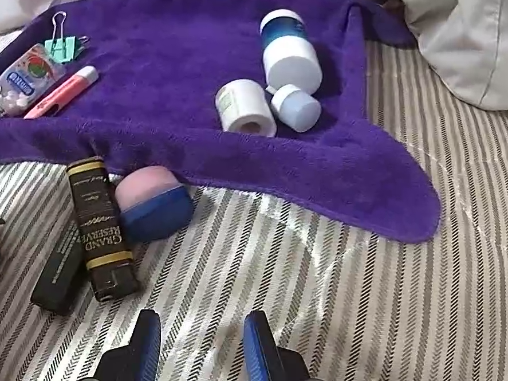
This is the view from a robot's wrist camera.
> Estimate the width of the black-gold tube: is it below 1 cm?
no
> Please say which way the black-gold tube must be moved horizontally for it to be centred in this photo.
right
